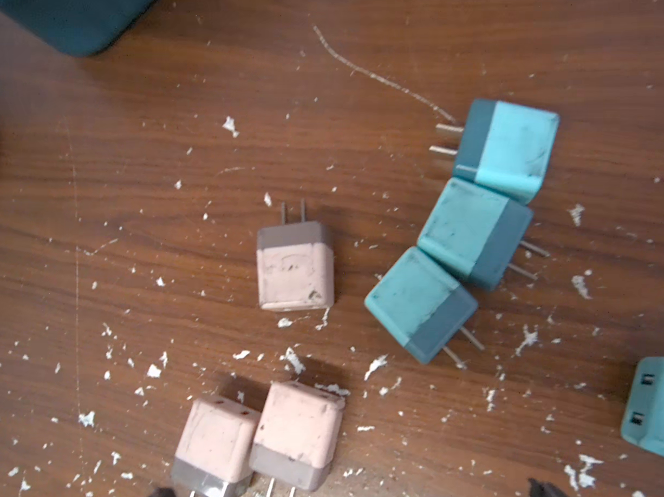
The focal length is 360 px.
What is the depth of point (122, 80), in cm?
28.4
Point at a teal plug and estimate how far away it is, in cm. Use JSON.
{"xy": [507, 137], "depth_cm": 18.8}
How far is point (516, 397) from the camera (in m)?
0.198
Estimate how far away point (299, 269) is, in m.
0.205
